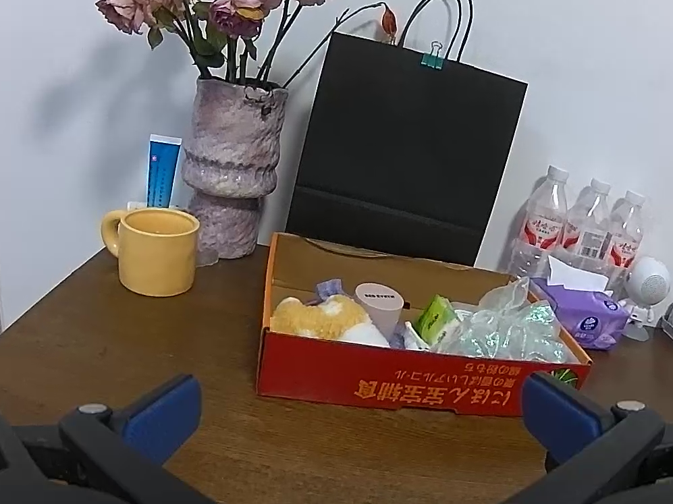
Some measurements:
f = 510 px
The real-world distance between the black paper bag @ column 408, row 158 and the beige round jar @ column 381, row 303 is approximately 0.194 m.
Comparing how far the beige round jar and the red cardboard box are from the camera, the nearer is the red cardboard box.
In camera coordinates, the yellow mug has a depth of 0.529 m.
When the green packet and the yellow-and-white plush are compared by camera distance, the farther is the green packet.
